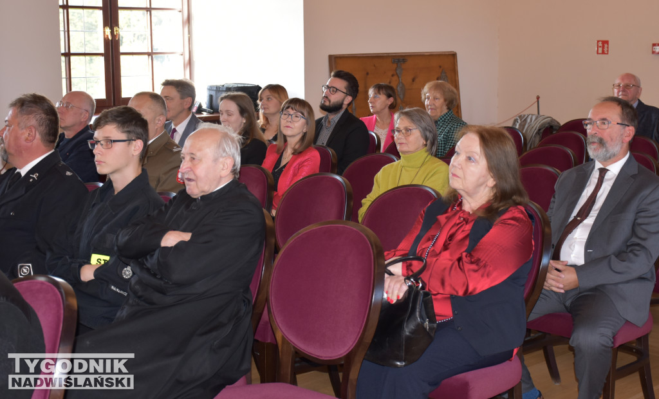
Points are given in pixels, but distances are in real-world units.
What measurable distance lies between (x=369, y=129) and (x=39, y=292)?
15.7 feet

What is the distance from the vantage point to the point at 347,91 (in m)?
4.99

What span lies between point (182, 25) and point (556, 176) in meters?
6.33

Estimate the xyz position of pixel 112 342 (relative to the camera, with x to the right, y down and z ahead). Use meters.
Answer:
(-0.64, 0.42, 1.86)

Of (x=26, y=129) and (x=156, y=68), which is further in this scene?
(x=156, y=68)

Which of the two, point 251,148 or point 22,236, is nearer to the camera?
point 22,236

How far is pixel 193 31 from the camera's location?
8.21 m

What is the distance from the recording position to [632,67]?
25.7ft

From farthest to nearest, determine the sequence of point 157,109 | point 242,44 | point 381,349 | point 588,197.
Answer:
point 242,44 → point 157,109 → point 588,197 → point 381,349

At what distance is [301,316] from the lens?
1.93m

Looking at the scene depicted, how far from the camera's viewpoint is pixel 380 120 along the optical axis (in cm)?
599

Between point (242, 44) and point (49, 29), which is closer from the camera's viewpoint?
point (49, 29)

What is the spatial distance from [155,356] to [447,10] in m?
7.73

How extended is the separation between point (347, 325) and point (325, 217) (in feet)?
3.64

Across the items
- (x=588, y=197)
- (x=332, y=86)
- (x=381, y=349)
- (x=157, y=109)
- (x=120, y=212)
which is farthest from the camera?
(x=332, y=86)

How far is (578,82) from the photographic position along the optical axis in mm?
8430

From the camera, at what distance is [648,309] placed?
2453 millimetres

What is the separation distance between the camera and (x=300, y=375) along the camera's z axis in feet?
10.1

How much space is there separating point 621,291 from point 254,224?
1.46 metres

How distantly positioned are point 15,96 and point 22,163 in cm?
339

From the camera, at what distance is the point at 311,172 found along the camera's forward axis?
3752mm

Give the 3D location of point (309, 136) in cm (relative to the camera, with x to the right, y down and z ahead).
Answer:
(-12, -40, 395)

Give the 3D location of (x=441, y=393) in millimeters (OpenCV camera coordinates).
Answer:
(345, 599, 1942)
